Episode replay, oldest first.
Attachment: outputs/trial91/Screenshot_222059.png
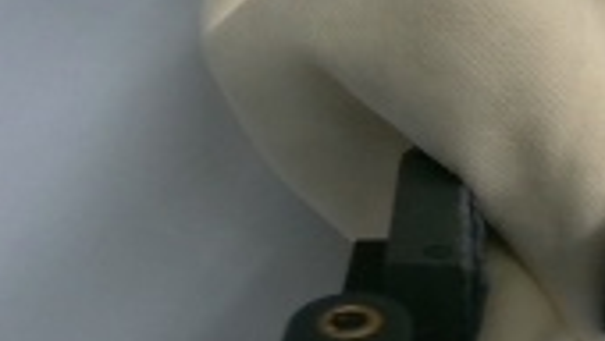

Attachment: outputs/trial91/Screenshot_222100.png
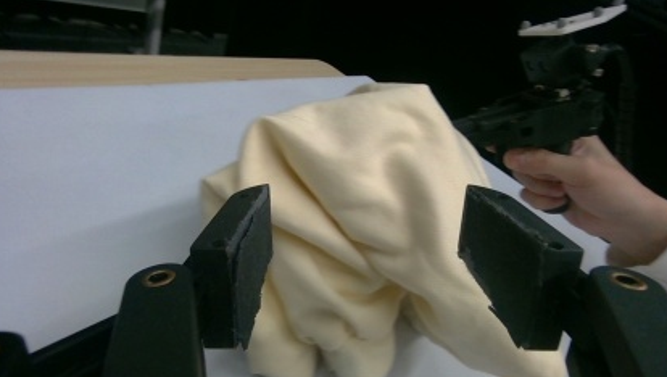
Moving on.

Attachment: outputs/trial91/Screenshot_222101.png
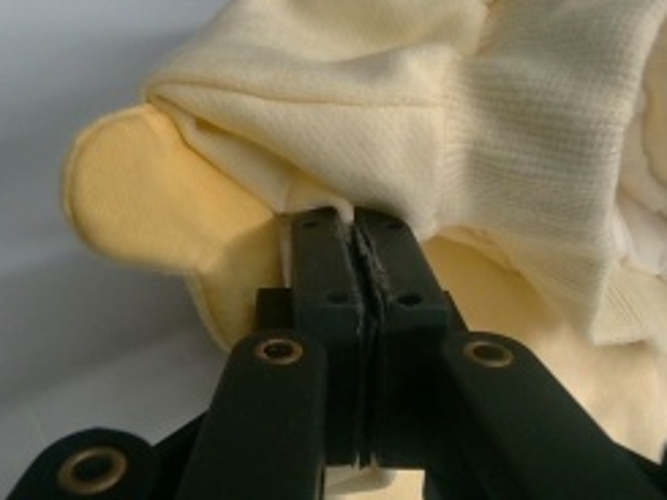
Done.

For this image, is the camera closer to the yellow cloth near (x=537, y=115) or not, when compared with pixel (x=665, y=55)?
Yes.
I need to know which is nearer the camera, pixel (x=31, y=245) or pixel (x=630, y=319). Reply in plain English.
When pixel (x=31, y=245) and pixel (x=630, y=319) are compared by distance to the camera, the closer is pixel (x=31, y=245).
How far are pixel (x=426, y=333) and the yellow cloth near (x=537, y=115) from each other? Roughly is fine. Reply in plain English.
The vector from pixel (x=426, y=333) to the yellow cloth near (x=537, y=115) has a length of 2 inches.
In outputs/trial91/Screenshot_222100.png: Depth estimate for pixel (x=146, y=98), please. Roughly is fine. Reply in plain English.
Looking through the camera, pixel (x=146, y=98) is about 12 inches away.
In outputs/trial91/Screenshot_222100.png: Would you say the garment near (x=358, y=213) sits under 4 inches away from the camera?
No.
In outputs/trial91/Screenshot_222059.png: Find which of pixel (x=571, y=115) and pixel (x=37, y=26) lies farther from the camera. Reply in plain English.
Between pixel (x=37, y=26) and pixel (x=571, y=115), the one that lies farther from the camera is pixel (x=37, y=26).
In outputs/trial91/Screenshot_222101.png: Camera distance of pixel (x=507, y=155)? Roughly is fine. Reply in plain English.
The scene depth at pixel (x=507, y=155) is 4 inches.
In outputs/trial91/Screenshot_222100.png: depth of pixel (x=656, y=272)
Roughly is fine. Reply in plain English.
Seen from the camera, pixel (x=656, y=272) lies at a depth of 11 inches.
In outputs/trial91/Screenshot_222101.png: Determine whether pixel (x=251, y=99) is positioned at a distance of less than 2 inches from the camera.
No.
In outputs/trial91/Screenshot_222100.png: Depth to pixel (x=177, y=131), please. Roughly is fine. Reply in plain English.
The distance between the camera and pixel (x=177, y=131) comes out to 12 inches.
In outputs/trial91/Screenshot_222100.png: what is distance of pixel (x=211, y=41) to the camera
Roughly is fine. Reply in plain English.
By my estimate, pixel (x=211, y=41) is 85 inches from the camera.
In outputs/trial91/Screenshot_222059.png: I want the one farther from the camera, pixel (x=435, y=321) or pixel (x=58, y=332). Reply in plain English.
Between pixel (x=435, y=321) and pixel (x=58, y=332), the greater distance from the camera belongs to pixel (x=58, y=332).
